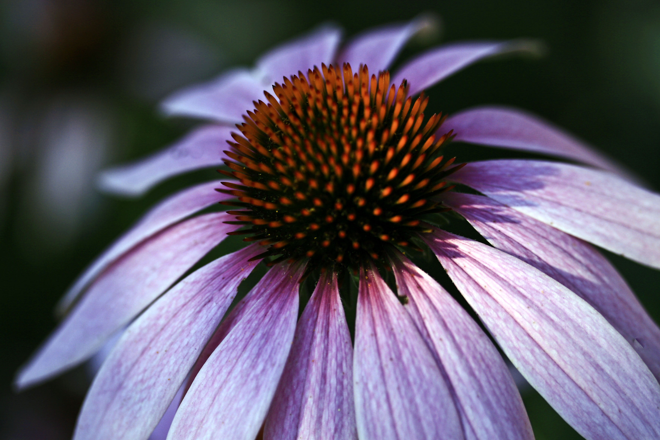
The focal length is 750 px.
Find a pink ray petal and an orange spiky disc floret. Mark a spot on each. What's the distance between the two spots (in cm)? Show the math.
Pink ray petal: at (123, 293), depth ≈ 10.6 cm
Orange spiky disc floret: at (337, 167), depth ≈ 9.7 cm
Offset in the image plane ≈ 3.4 cm
Depth offset = 10.6 - 9.7 = 0.9 cm
Total distance = √(offset in the image plane² + depth offset²) = √(3.4² + 0.9²) = 3.5 cm
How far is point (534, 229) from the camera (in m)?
0.095
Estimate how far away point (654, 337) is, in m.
0.092
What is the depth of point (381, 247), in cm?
9.6
